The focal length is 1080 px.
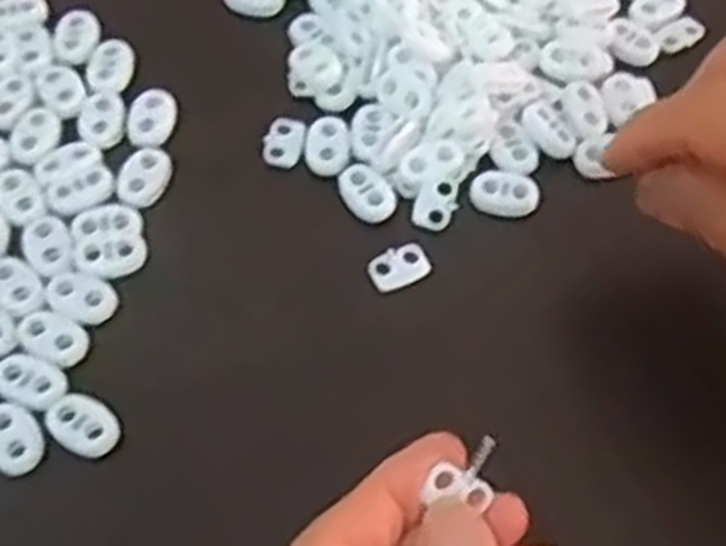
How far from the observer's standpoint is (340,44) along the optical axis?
0.392m

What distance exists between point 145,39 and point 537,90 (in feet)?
0.472

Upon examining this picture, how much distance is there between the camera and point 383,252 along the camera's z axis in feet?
1.165

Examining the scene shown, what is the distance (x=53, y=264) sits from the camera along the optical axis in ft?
1.154

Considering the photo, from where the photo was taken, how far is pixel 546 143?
0.372 metres

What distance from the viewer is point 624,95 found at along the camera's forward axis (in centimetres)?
38.2

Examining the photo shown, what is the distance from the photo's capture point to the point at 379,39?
0.390m

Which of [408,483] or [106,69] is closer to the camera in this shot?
[408,483]

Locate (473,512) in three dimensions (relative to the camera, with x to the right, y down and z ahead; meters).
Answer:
(0.027, 0.059, 0.263)

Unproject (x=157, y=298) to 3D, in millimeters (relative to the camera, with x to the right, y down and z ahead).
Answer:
(-65, 8, 351)

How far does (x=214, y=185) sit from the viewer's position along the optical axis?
37.2 cm

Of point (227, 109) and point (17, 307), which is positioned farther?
point (227, 109)

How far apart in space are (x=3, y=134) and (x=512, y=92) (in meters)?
0.175

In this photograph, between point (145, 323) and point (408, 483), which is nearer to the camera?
point (408, 483)

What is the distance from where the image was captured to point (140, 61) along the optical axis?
0.399m

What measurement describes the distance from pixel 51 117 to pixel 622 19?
0.208 meters

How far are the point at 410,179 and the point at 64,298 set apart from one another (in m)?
0.118

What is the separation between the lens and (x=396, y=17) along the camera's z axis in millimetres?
388

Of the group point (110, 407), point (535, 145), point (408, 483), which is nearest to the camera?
point (408, 483)

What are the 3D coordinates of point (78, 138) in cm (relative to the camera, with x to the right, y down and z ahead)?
(-9.7, -4.5, 37.8)

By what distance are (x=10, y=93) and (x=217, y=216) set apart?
3.46 inches

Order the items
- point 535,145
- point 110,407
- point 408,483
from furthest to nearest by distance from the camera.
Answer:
1. point 535,145
2. point 110,407
3. point 408,483

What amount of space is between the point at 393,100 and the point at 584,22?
0.077 m
